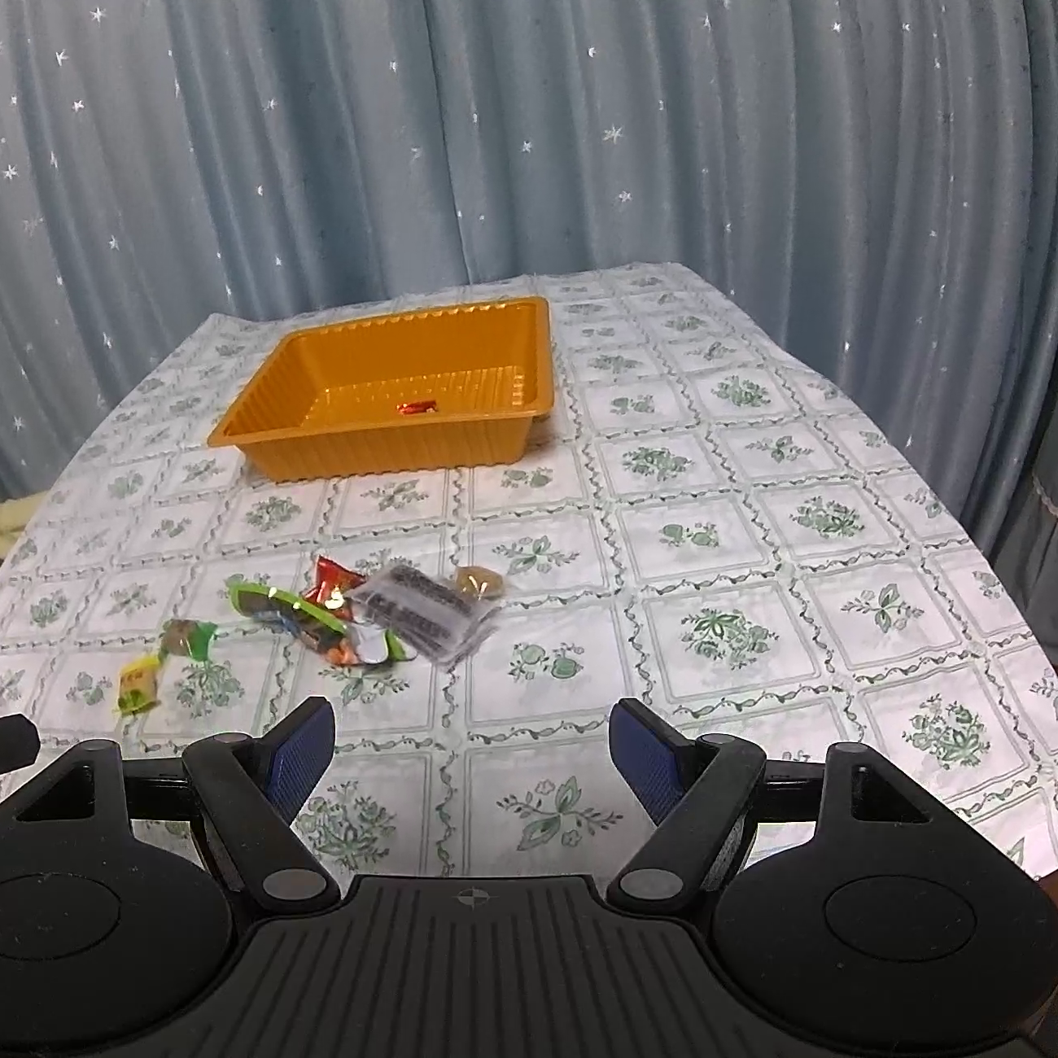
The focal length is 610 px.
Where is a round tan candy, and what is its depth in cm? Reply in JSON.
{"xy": [480, 582], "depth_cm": 34.4}
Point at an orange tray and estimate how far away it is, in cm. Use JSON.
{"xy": [453, 358], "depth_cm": 58.2}
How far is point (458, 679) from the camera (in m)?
0.321
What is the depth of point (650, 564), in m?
0.362
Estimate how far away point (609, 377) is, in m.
0.547
